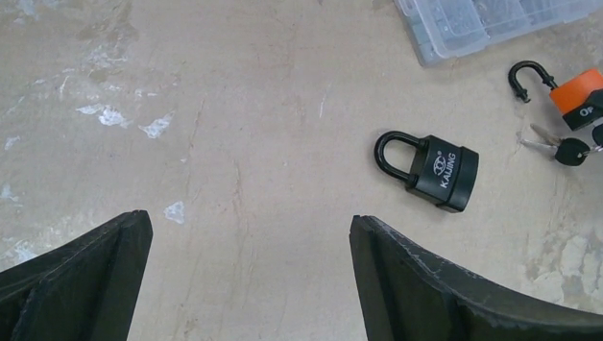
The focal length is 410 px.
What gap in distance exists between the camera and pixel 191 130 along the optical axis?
0.331 meters

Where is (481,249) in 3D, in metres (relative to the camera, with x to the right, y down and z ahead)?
(0.162, 0.071, 0.388)

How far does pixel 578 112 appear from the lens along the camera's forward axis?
1.289 feet

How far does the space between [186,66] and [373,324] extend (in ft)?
0.912

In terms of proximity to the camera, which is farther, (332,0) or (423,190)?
(332,0)

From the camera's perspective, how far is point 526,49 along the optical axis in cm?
44.0

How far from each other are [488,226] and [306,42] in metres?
0.237

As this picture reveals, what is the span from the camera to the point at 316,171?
0.355m

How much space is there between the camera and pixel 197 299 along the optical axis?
0.313m

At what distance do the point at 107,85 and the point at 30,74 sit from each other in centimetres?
5.8

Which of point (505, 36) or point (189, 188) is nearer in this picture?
point (189, 188)

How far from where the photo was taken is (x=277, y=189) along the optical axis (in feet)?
1.128

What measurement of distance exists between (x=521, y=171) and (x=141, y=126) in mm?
355

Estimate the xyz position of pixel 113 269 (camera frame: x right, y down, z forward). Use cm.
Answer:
(-5.2, 2.7, 11.0)

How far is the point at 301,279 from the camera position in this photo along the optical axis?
1.110 feet

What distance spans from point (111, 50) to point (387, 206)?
0.267 metres

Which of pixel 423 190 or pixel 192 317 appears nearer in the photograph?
pixel 192 317

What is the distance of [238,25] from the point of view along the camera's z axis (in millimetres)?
356

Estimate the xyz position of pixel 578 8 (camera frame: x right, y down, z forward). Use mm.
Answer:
(268, -158, 411)

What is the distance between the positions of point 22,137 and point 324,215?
0.801 ft

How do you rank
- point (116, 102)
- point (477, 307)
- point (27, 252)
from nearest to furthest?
point (477, 307) < point (27, 252) < point (116, 102)

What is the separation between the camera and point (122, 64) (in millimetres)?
323

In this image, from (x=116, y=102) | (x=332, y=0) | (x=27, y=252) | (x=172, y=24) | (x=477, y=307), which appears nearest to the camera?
(x=477, y=307)
